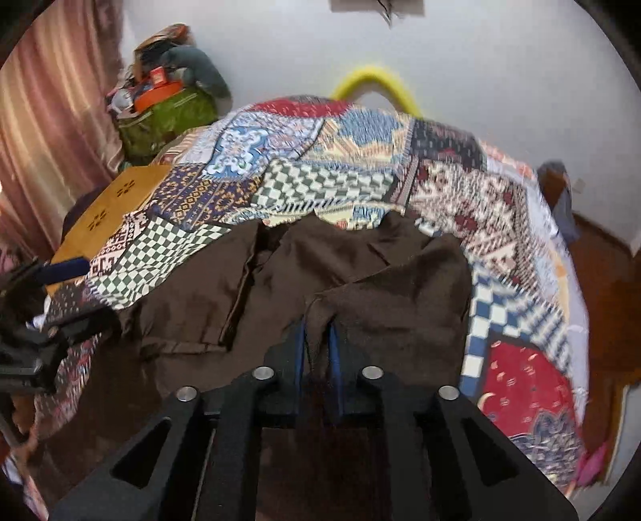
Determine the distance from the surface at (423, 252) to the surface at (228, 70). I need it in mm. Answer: Roughly 1556 mm.
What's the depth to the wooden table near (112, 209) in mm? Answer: Roughly 516 mm.
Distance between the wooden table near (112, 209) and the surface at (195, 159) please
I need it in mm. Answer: Roughly 313 mm.
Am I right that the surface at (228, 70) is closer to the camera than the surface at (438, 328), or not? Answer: No.
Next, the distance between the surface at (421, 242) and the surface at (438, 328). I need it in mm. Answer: Roughly 71 mm.
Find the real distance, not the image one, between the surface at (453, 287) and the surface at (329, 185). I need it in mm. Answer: Roughly 247 mm.
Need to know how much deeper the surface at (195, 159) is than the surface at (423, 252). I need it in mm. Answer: Roughly 320 mm.
